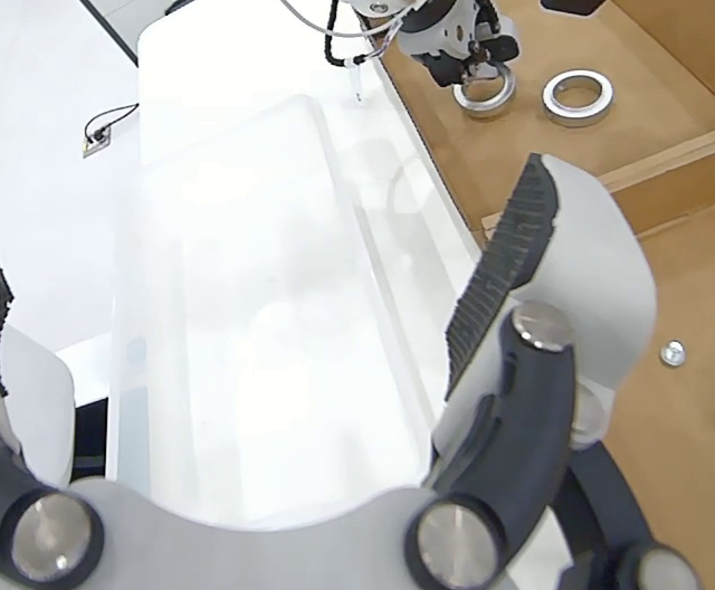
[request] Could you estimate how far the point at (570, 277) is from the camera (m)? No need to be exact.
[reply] 0.09 m
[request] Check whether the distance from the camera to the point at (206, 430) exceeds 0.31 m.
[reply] yes
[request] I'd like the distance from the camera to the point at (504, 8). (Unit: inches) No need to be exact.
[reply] 20 in
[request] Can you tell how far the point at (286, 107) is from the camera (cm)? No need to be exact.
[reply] 55 cm
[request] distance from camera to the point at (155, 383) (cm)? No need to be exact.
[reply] 47 cm
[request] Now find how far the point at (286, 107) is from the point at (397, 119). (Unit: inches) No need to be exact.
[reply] 5 in
